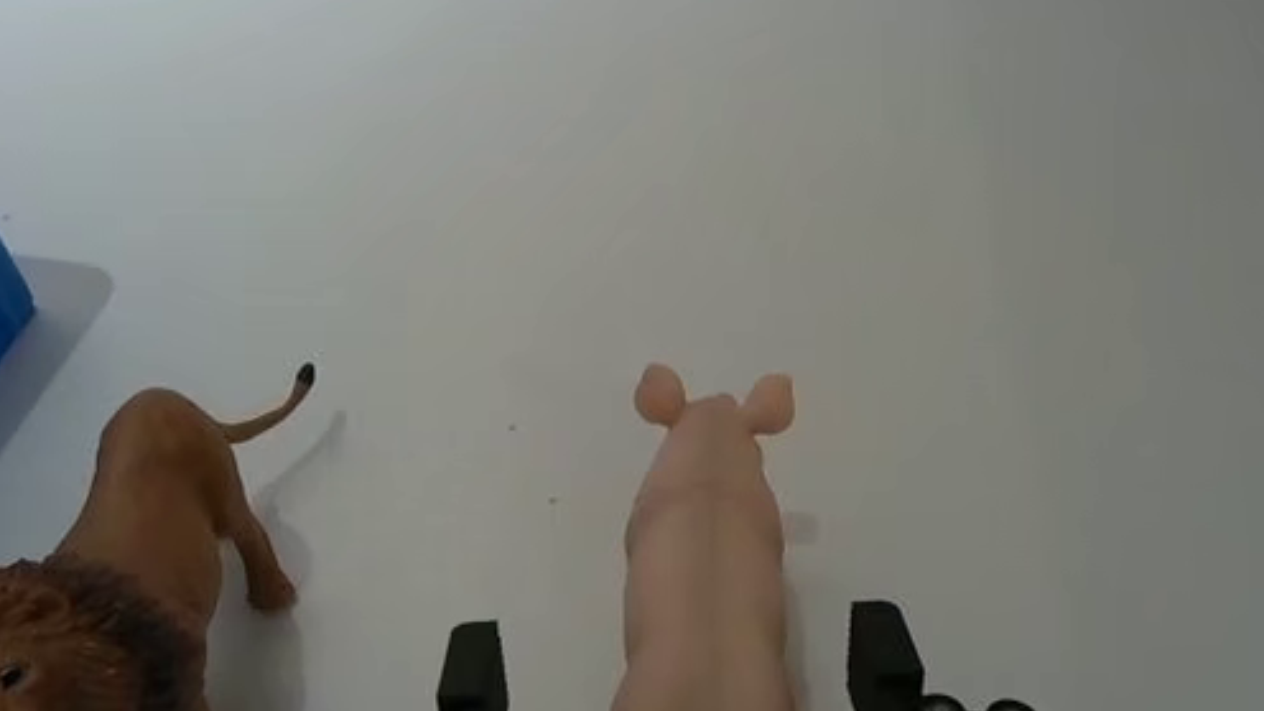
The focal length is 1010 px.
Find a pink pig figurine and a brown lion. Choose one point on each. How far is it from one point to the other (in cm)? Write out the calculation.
Pink pig figurine: at (707, 546), depth: about 17.3 cm
Brown lion: at (82, 595), depth: about 14.5 cm
Offset across the image: about 9.3 cm
Depth offset = 17.3 - 14.5 = 2.8 cm
Straight-line distance = sqrt(offset across the image^2 + depth offset^2) = sqrt(9.3^2 + 2.8^2) = 9.7 cm
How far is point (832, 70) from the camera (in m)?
0.356
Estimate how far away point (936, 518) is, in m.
0.225
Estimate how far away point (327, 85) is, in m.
0.356
